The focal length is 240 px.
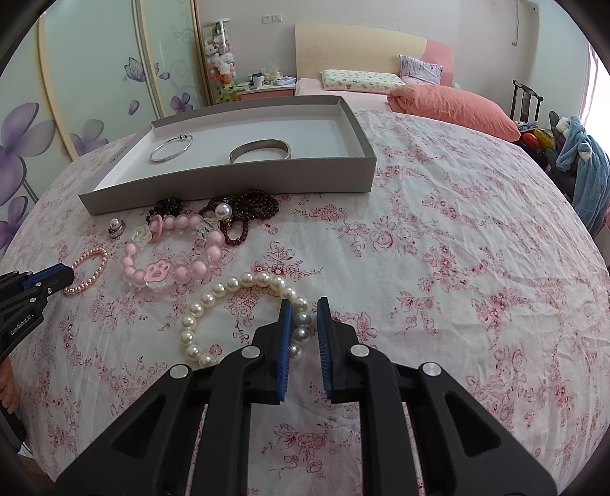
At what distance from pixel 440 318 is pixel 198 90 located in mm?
2328

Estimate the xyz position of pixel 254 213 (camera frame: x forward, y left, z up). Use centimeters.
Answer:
(17.4, 3.8, 2.6)

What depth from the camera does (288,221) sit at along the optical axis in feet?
0.571

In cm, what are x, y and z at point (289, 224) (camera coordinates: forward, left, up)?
(17.2, 1.1, 1.7)

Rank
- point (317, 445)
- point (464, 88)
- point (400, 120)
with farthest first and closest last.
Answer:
point (464, 88) → point (400, 120) → point (317, 445)

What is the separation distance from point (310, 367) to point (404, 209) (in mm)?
141

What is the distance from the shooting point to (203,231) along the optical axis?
16.4 centimetres

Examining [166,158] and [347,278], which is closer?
[347,278]

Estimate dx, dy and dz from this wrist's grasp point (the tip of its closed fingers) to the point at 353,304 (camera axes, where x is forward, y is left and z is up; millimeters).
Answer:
(1, -27, 4)

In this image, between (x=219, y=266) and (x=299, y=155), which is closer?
(x=219, y=266)

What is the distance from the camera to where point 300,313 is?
12.6 centimetres

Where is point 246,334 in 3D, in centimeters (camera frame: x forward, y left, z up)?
(12.0, 3.2, -4.8)

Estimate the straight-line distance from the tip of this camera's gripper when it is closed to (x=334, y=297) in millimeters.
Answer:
18

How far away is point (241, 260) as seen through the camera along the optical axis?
153 mm

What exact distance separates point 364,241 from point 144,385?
0.564 ft

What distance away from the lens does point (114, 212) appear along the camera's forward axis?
199mm

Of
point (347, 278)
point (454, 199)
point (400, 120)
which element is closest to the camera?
point (347, 278)

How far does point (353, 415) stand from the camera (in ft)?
0.297

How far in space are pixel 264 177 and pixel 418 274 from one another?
13.3cm

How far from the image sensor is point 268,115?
312mm

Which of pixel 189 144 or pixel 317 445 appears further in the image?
pixel 189 144

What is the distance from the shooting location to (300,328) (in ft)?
0.395

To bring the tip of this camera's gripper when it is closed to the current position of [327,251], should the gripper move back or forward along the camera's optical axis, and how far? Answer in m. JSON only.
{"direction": "forward", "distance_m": 0.026}

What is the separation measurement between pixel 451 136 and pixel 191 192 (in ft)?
1.226

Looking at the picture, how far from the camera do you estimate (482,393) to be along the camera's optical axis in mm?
85

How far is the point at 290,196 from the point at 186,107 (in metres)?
1.951

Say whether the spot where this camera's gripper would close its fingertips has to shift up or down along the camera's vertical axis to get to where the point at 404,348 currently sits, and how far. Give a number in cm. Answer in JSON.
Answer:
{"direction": "down", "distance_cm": 1.8}
